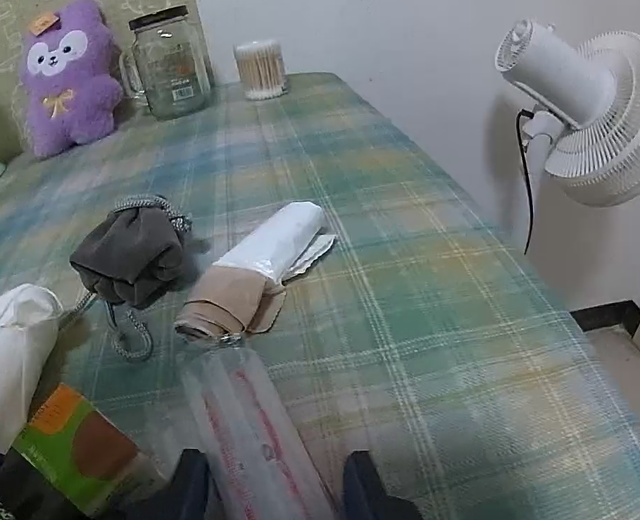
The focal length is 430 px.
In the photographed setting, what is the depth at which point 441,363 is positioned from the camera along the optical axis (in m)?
0.151

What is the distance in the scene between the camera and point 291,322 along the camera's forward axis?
0.578ft

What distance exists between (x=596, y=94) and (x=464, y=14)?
0.786ft

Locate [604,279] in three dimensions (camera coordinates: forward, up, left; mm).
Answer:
(972, -7, -751)

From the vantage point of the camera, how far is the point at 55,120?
467mm

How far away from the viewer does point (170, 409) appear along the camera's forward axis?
0.477 ft

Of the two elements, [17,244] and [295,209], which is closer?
[295,209]

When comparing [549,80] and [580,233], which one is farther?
[580,233]

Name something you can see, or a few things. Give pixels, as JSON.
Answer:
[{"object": "clear zip bag", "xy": [272, 490]}]

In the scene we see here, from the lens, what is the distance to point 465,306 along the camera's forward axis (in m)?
0.174

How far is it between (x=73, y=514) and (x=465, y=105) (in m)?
0.745

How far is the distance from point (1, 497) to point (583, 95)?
2.183 feet

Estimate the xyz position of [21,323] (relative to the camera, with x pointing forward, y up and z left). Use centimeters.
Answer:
(15.1, -2.1, 12.5)

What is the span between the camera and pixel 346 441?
0.128m

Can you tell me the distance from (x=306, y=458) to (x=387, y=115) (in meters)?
0.636

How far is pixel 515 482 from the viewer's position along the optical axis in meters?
0.109

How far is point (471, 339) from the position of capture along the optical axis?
0.159 meters

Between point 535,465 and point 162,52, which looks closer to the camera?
point 535,465
